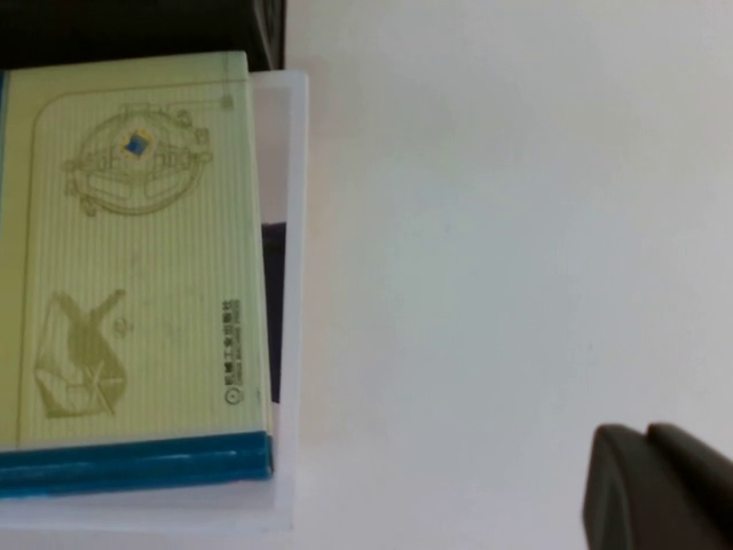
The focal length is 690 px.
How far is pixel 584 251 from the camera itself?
36.1 centimetres

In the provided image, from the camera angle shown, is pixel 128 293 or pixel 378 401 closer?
pixel 128 293

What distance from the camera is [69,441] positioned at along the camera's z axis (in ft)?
0.901

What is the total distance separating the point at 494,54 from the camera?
394mm

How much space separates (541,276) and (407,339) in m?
0.077

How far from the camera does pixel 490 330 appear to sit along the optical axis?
0.351 m

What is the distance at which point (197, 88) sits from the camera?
0.318 m

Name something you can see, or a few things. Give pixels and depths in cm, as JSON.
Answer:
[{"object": "table", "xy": [482, 228], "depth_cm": 36.6}]

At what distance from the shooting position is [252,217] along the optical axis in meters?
0.300

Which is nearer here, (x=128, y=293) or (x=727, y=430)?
(x=128, y=293)

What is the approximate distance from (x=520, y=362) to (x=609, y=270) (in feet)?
0.222

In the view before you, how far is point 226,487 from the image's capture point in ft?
0.942

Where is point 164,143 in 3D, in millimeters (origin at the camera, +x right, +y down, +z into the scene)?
(-88, -65, 310)

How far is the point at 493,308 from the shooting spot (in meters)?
0.354

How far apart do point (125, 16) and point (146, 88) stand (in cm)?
3.1

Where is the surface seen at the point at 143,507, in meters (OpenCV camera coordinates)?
(-0.090, 0.089, 0.287)

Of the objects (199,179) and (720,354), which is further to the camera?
(720,354)

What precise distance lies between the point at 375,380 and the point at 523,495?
0.088 metres
